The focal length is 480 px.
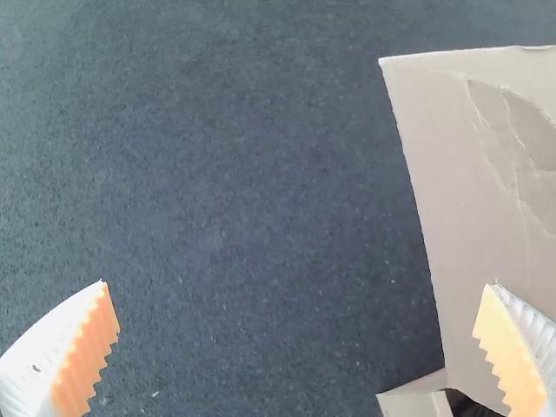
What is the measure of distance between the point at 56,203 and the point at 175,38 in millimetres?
154

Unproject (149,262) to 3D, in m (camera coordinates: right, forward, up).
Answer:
(-0.086, 0.265, -0.026)

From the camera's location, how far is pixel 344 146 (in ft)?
1.01

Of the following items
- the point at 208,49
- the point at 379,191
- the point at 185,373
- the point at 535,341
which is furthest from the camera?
the point at 208,49

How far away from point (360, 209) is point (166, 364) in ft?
0.48

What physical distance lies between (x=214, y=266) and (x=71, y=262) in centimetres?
9.0

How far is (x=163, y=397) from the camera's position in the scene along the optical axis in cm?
23.6

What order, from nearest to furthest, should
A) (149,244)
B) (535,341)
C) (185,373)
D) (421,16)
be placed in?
(535,341) → (185,373) → (149,244) → (421,16)

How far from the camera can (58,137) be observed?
290 millimetres

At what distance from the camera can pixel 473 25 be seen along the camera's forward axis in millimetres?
375

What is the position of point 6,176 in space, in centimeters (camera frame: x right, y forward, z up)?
(-20.5, 27.4, 2.8)

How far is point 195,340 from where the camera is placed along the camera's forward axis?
251 millimetres

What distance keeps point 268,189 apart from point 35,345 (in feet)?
0.68

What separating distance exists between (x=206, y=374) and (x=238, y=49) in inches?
8.94

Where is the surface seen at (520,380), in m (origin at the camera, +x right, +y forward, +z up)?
(0.052, 0.096, -0.038)

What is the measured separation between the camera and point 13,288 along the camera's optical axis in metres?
0.25

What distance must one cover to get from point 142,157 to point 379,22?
0.711 feet

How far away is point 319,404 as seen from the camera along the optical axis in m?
0.24

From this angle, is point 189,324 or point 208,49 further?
point 208,49

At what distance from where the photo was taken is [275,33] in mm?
342

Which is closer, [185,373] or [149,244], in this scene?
[185,373]

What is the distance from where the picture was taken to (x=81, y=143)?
0.29m

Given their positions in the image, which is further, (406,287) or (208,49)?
(208,49)
